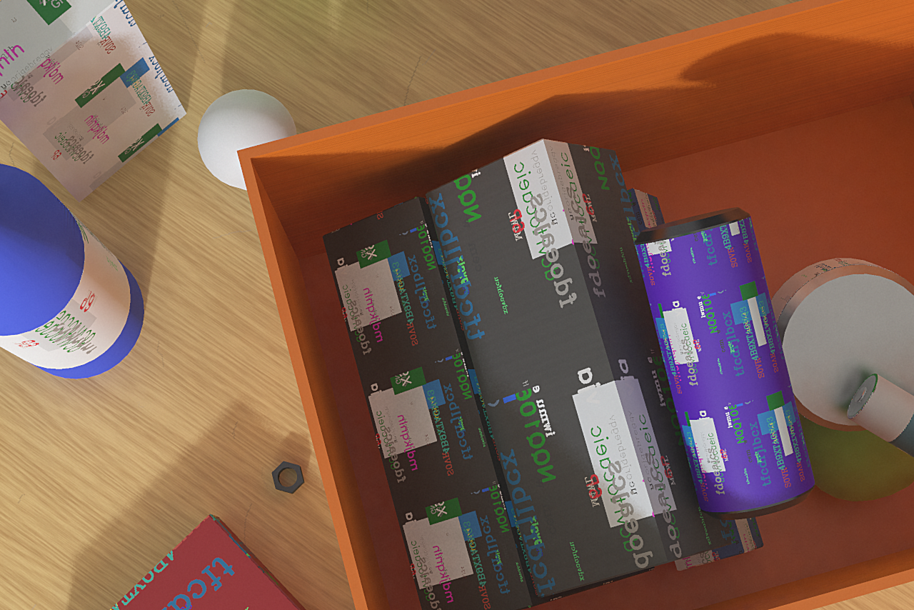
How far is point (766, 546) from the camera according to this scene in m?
0.909

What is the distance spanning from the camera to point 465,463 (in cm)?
76.0

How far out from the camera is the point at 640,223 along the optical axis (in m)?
0.888

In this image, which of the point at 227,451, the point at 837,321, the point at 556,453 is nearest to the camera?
the point at 556,453

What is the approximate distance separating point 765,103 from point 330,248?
25.7cm

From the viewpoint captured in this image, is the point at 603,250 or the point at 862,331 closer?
the point at 603,250

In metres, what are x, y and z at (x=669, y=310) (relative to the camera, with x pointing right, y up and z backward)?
(0.094, -0.002, -0.720)

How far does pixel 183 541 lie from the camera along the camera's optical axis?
88.1cm

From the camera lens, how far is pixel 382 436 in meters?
0.782

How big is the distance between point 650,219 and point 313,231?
18.6 cm

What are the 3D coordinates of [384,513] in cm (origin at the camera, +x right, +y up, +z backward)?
(-4.1, -11.7, -91.3)

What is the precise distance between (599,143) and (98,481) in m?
0.338

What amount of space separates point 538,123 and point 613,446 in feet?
0.562

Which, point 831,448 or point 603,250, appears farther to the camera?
point 831,448

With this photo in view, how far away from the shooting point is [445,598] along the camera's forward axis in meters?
0.763

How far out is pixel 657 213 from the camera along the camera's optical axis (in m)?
0.917

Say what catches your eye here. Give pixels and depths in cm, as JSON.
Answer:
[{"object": "nut", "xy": [280, 470], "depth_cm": 91.2}, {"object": "battery", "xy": [885, 412], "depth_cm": 79.1}]

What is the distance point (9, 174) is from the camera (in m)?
0.745
